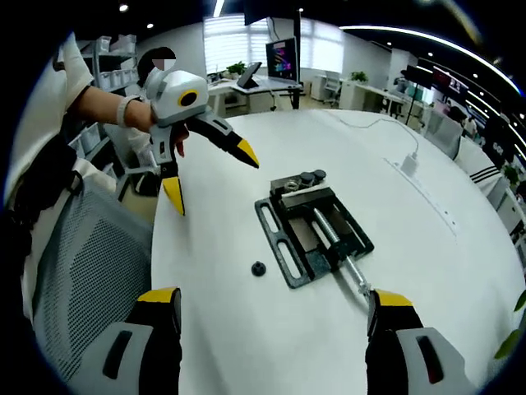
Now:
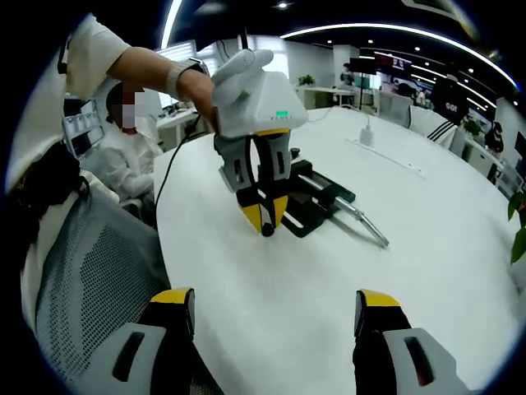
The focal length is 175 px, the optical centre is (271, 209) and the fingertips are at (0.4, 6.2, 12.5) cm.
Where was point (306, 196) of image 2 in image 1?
[313, 241]
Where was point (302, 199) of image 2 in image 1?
[307, 245]
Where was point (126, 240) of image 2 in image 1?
[120, 236]
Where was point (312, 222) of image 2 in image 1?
[312, 274]
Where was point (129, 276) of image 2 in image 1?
[120, 274]
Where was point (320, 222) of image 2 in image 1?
[320, 275]
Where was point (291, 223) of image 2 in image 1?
[287, 268]
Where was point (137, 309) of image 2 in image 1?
[124, 308]
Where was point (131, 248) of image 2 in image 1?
[125, 244]
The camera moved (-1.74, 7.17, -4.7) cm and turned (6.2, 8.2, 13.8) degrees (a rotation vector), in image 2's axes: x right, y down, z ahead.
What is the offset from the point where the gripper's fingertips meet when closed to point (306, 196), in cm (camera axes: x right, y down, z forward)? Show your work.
Same point in image 1: (313, 241)
Lens distortion: small
With the camera's turn undone = (313, 241) rotated by (-6.2, -8.2, -13.8) degrees = (297, 252)
Shift in y = 252 - 196 = 56 px
Pixels from centre = 252 - 209 = 43 px
Depth = (focal length * move down - pixels from centre * move ahead) / shift = (175 * 7.17 - 43 * (-4.7)) / 56 = (1254.75 - (-202.1)) / 56 = 1456.85 / 56 = 26.0 cm
Right of the camera = (x - centre x) * depth / focal length = (306 - 271) * 26.0 / 175 = 5.2 cm
Down from the camera = (y - centre y) * depth / focal length = (196 - 209) * 26.0 / 175 = -1.9 cm
From the fingertips = (right, down, depth) - fingertips = (5.2, -1.9, 26.0) - (0.4, 6.2, 12.5) = (4.8, -8.1, 13.5) cm
Between the fingers? no
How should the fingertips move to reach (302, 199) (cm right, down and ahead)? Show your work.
Same point in image 1: (307, 245)
Lens distortion: small
With the camera's turn undone = (307, 245) rotated by (-6.2, -8.2, -13.8) degrees = (292, 257)
Shift in y = 257 - 199 = 58 px
Pixels from centre = 257 - 209 = 48 px
Depth = (focal length * move down - pixels from centre * move ahead) / shift = (175 * 7.17 - 48 * (-4.7)) / 58 = (1254.75 - (-225.6)) / 58 = 1480.35 / 58 = 25.5 cm
Right of the camera = (x - centre x) * depth / focal length = (302 - 271) * 25.5 / 175 = 4.5 cm
Down from the camera = (y - centre y) * depth / focal length = (199 - 209) * 25.5 / 175 = -1.5 cm
From the fingertips = (right, down, depth) - fingertips = (4.5, -1.5, 25.5) - (0.4, 6.2, 12.5) = (4.1, -7.7, 13.0) cm
Between the fingers? no
